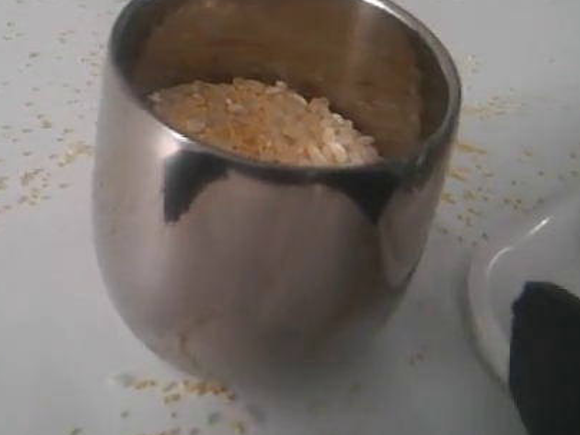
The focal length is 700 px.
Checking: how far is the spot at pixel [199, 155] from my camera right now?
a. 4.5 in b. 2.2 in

a.

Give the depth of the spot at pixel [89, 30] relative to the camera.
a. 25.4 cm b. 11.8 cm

a.

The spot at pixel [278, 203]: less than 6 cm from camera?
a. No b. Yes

a.

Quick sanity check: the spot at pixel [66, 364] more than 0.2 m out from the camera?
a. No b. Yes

a.

